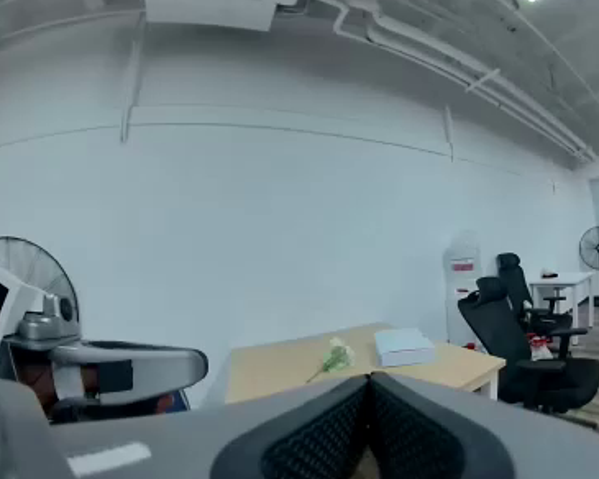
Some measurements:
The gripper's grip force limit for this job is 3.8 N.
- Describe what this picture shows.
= A wide-angle robot camera view of a workspace with a light wooden table, black office chairs, fans and a plain pale wall with pipes overhead.
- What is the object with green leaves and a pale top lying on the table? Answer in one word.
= Flower
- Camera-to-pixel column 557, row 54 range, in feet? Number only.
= 5.6
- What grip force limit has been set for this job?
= 3.8 N
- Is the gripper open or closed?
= The gripper is closed.
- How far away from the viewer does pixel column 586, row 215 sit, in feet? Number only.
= 8.6
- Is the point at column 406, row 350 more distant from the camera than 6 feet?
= no
